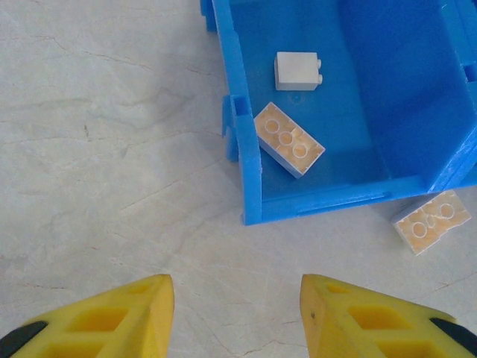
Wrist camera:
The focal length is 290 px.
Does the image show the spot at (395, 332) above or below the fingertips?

In the image, the spot at (395, 332) is below the fingertips.

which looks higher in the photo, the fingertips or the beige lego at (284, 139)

The beige lego at (284, 139) is higher in the photo.

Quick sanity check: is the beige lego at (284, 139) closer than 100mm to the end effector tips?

no

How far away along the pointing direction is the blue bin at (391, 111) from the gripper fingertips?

17.8cm or so.

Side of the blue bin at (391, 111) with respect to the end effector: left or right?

Right.

